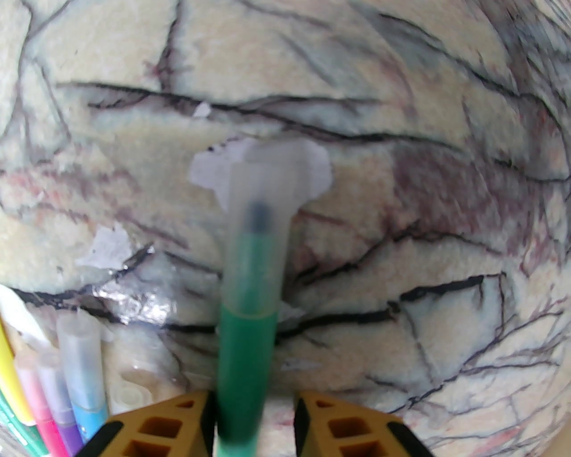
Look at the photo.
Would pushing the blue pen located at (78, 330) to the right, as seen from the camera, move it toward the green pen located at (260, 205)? yes
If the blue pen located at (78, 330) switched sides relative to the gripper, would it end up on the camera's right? yes
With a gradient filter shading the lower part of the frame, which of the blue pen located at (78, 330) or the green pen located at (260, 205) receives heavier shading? the blue pen
